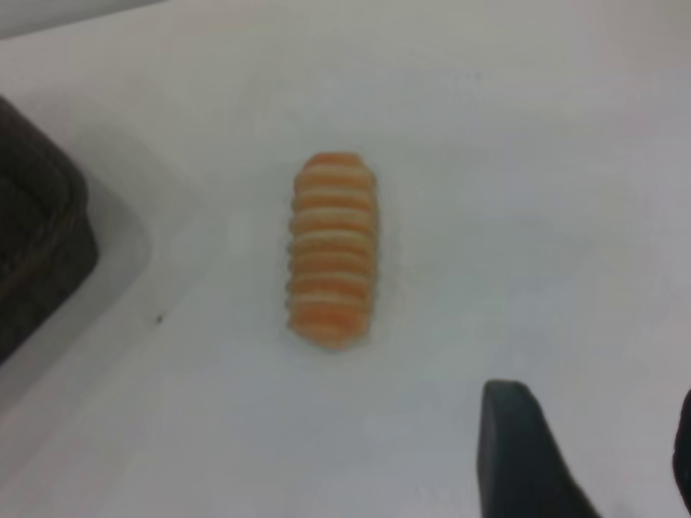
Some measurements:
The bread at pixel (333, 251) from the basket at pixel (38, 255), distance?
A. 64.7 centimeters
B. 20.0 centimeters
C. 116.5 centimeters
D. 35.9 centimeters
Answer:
B
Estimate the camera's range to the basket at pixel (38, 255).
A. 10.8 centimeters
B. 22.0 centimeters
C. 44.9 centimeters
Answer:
C
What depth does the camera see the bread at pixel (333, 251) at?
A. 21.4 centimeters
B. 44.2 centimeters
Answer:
B
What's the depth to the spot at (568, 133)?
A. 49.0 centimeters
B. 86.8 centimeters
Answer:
A
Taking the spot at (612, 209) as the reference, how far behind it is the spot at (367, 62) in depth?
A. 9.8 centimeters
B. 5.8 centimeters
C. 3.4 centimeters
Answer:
A
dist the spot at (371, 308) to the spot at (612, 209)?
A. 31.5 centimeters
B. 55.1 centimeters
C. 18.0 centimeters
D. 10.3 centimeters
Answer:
C
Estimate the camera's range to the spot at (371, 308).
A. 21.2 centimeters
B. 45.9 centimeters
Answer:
B
